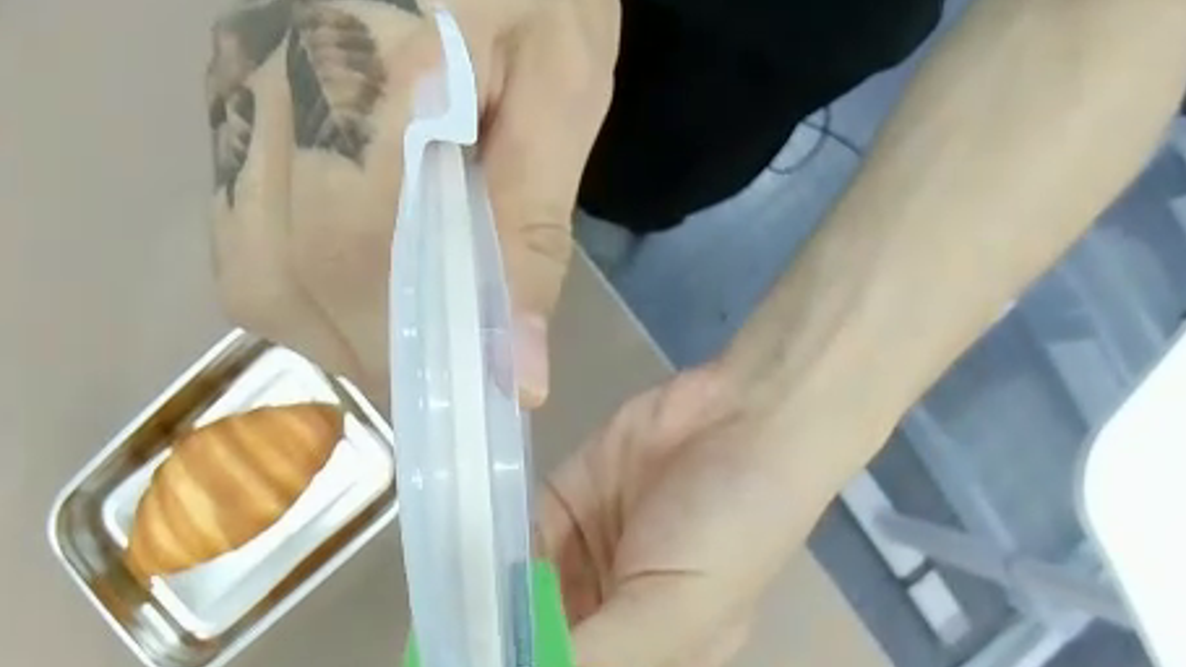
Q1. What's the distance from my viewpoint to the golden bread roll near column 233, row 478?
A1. 48.9 cm

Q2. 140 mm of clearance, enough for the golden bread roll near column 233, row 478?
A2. Yes

